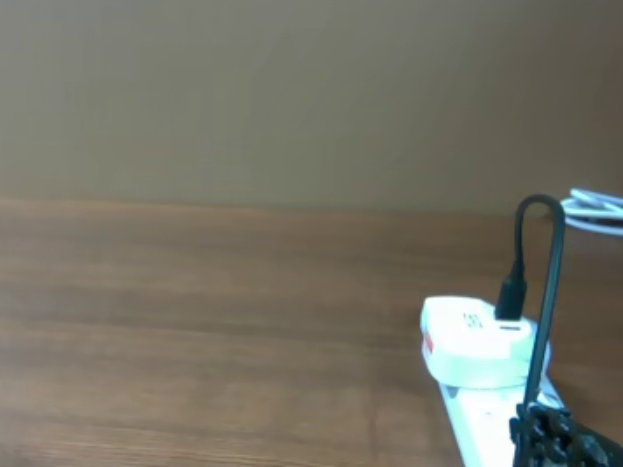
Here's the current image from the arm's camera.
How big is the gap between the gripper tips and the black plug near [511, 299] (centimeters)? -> Around 30.0 centimeters
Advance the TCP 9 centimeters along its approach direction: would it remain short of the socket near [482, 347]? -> Yes
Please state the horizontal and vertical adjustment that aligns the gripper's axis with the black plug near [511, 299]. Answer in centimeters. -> Right by 16.1 centimeters, down by 11.5 centimeters
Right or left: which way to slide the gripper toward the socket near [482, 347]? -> Right
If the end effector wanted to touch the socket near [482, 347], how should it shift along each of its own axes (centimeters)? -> Right by 13.9 centimeters, down by 13.5 centimeters, forward by 20.5 centimeters
